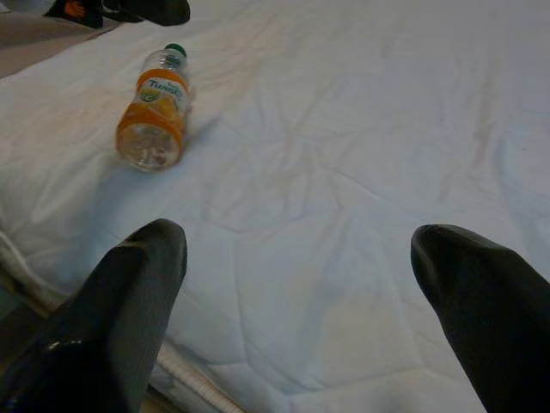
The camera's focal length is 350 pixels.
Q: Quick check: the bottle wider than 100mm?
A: No
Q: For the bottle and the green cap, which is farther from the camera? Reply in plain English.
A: Out of the bottle and the green cap, the one further from the camera is the green cap.
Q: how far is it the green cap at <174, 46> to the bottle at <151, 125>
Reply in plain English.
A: Measured point to point, the green cap at <174, 46> and the bottle at <151, 125> are 171mm apart.
